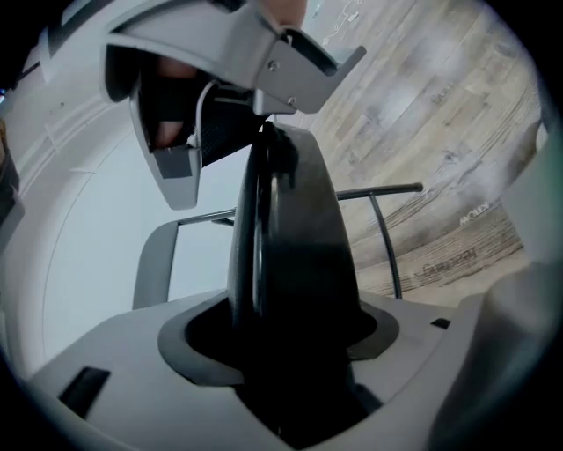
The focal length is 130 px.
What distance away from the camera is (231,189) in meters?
1.043

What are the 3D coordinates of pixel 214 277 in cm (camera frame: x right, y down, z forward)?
(-39.1, 32.1, 70.6)

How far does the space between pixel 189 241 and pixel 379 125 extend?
3.736 ft

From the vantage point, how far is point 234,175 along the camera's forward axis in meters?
1.122

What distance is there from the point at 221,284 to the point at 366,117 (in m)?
1.104

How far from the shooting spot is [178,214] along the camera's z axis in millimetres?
803

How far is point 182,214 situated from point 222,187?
380 mm

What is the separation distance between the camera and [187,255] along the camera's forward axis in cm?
71.7

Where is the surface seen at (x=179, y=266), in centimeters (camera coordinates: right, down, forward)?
(-61.2, 26.4, 66.8)

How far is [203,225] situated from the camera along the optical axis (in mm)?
836

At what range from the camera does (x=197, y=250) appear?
2.464ft

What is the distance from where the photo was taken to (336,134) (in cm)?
58.0

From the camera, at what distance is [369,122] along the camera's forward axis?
39.3cm

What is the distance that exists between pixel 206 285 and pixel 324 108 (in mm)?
1291

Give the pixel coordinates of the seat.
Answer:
(299,237)
